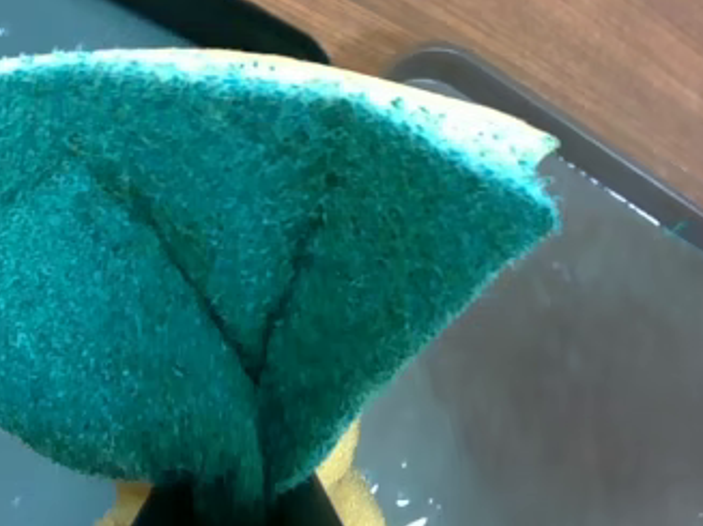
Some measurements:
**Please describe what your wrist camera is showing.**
A green and pale yellow scouring sponge, creased where dark gripper fingers squeeze it, is held over a dark grey tray-like surface with some white specks on a wood-grain table.

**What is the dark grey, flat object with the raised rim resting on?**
It is resting on a brown wood-grain surface.

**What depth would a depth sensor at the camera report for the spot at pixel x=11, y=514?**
approx. 24.0 cm

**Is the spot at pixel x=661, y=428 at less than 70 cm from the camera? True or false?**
true

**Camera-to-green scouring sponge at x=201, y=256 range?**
approx. 7.1 cm

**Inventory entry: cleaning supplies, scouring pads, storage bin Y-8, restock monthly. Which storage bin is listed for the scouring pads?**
Bin Y-8

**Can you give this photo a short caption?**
A scouring sponge pinched in a gripper above a wet grey tray.

